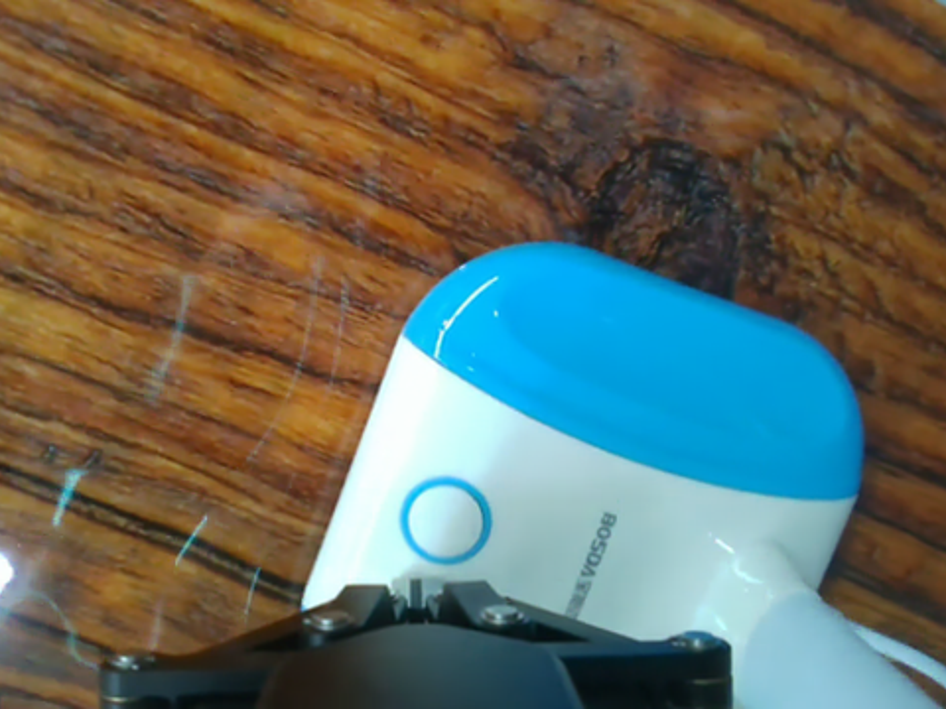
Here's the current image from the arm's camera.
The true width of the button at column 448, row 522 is 2.6 centimetres.
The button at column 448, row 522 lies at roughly 25.7 centimetres from the camera.
